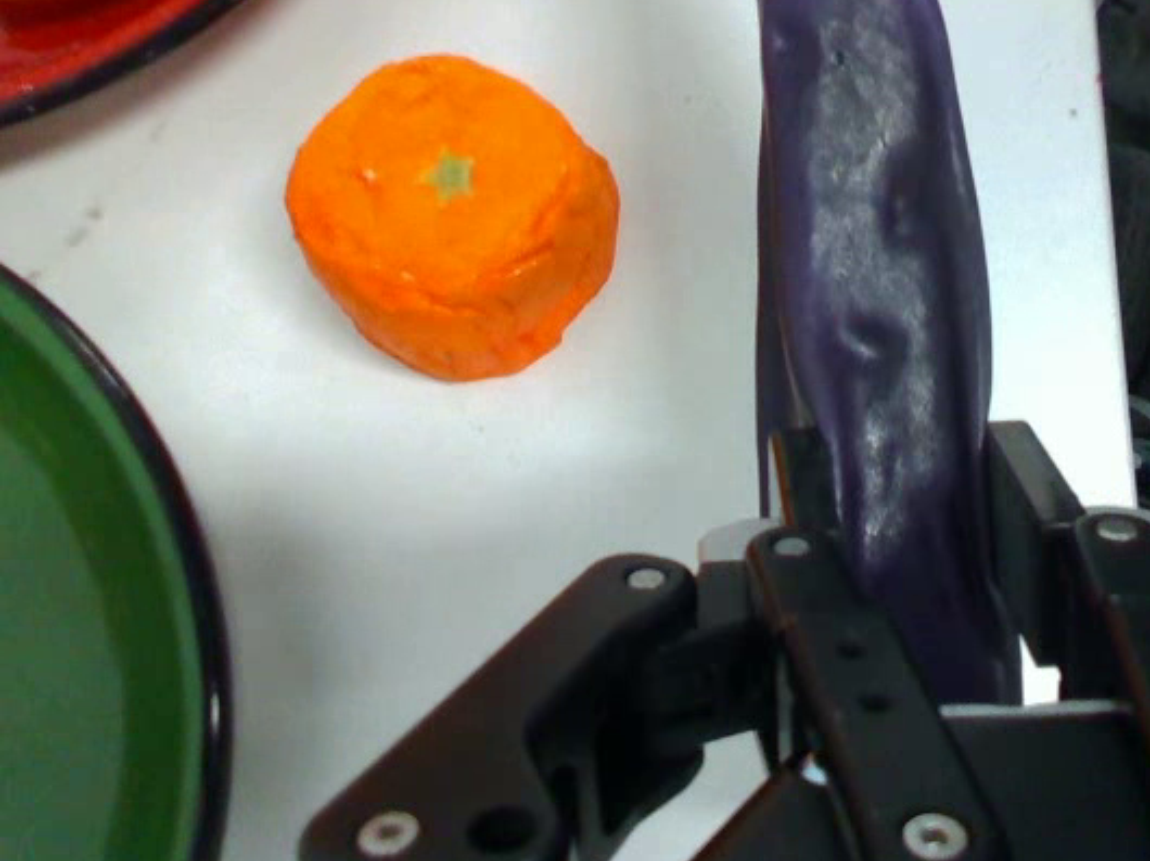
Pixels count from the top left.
The orange measures 5.5 centimeters across.
From the camera's viewpoint, the closer of the orange and the purple eggplant is the purple eggplant.
distance from the orange near x=456, y=213 to the purple eggplant near x=869, y=246 is roughly 8.0 centimeters
